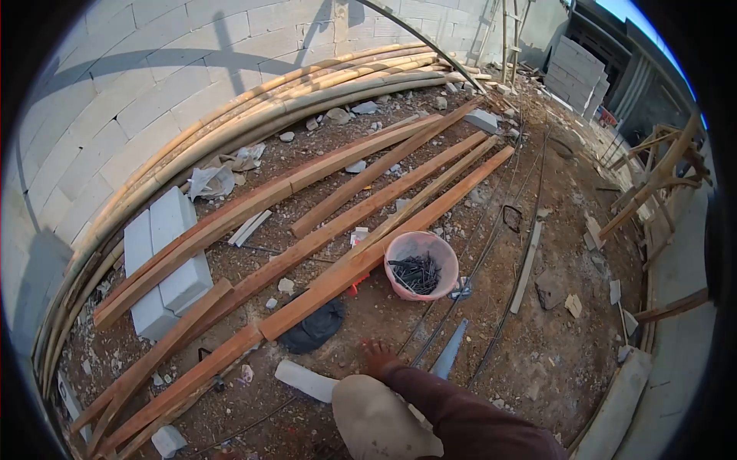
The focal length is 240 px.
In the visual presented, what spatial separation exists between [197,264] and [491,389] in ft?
3.99

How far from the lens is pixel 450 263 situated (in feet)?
2.50

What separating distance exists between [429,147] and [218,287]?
126.0 cm

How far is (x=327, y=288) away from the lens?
0.72m

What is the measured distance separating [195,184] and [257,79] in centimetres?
77.3

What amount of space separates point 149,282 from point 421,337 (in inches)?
41.46

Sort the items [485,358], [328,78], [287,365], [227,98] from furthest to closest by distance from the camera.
[328,78], [227,98], [485,358], [287,365]

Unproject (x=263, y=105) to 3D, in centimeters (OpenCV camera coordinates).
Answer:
(-56.4, -80.6, 107.7)

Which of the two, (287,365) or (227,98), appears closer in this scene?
(287,365)

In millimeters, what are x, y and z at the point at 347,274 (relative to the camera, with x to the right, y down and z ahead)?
(-50, 86, 767)

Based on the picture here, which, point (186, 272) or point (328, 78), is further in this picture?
point (328, 78)

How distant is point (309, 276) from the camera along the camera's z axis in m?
0.86

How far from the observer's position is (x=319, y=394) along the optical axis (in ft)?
2.00

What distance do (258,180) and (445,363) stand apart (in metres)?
1.17

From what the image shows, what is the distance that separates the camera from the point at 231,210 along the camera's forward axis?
2.449 feet

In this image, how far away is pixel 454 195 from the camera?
1.03 m

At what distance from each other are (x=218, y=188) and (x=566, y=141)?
3172 millimetres

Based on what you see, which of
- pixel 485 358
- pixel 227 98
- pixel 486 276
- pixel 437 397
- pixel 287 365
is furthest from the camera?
pixel 227 98

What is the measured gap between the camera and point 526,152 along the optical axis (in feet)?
4.62

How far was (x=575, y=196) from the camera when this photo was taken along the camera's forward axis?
4.025ft

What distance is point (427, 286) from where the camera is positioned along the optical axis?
2.705 feet

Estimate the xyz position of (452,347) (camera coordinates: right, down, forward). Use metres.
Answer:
(0.324, 0.363, 0.761)

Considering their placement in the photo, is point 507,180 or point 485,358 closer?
point 485,358
